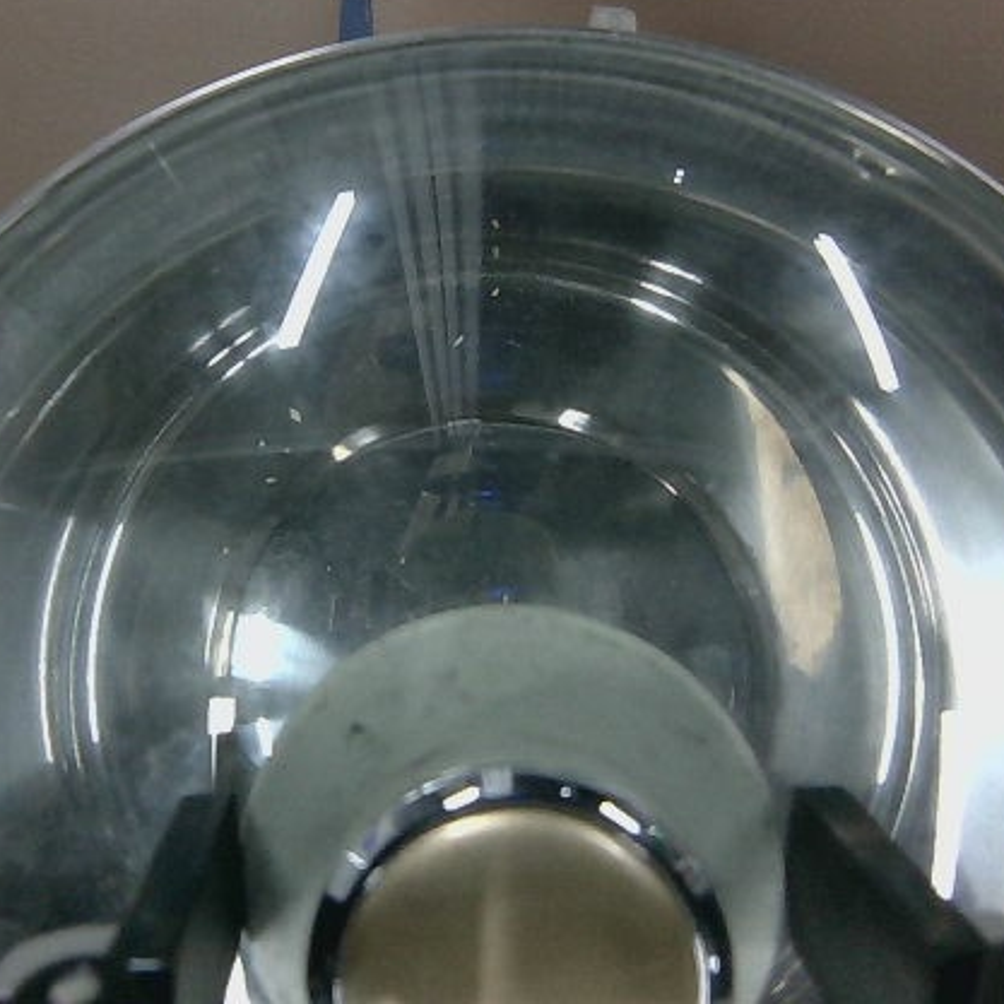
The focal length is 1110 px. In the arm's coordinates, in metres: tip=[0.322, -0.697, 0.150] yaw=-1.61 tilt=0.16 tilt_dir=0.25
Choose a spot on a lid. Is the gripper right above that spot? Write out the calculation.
Lid: pixel (704, 258)
Going straight down, the gripper lands at: (514, 837)
Error right in the picture: about 0.036 m
Error up in the picture: about 0.090 m
Picture right, in the arm's axes = (cos(yaw), sin(yaw)) = (cos(-1.61), sin(-1.61)) = (-0.039, -0.999)
Picture up, in the arm's axes = (-sin(yaw), cos(yaw)) = (0.999, -0.039)
Move = error right * picture right + error up * picture up = 0.036 * (-0.039, -0.999) + 0.090 * (0.999, -0.039) = (0.089, -0.039) m
Target = tip + move = (0.322, -0.697) + (0.089, -0.039) = (0.411, -0.736) m
Length of the move = sqrt(0.089^2 + (-0.039)^2) = 0.097 m
Lined up (within 0.02 m)? 0.097 >= 0.02, so no
